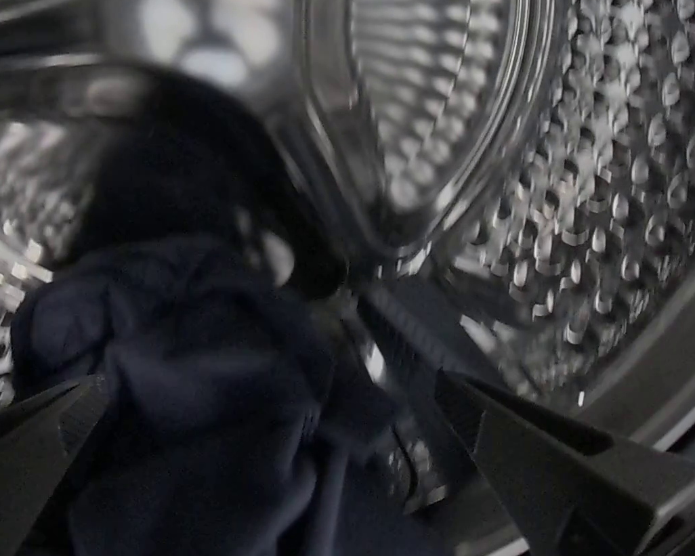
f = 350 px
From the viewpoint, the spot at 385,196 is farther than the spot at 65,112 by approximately 14.4 centimetres.
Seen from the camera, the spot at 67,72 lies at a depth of 12.0 centimetres.
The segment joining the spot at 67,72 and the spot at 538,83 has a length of 32.8 centimetres.
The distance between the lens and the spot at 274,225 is 25.0 centimetres.
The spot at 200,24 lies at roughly 13.1 centimetres from the camera.
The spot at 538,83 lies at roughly 24.5 centimetres from the camera.
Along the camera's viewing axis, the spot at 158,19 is 12.1 centimetres out.
